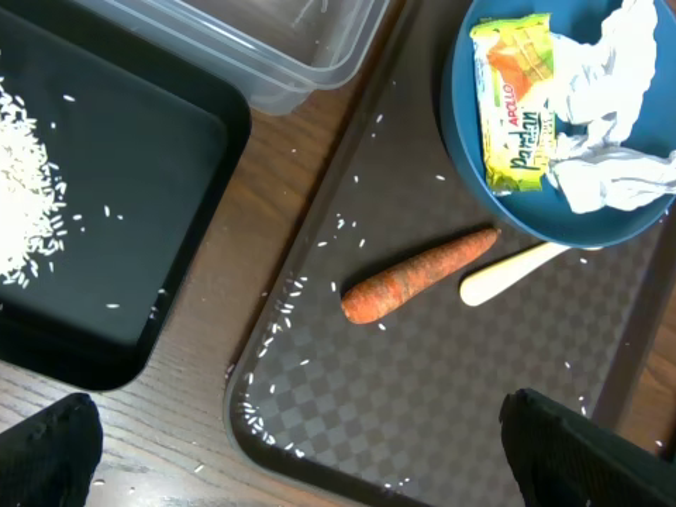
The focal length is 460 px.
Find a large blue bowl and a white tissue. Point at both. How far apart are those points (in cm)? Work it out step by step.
Large blue bowl: pixel (537, 210), depth: about 33.1 cm
White tissue: pixel (621, 178), depth: about 32.0 cm
Difference in the image plane: about 5.9 cm
Depth difference = 33.1 - 32.0 = 1.1 cm
Total distance = sqrt(difference in the image plane^2 + depth difference^2) = sqrt(5.9^2 + 1.1^2) = 6.0 cm
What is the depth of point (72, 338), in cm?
27.6
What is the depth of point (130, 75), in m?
0.282
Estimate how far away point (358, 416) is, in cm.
32.0
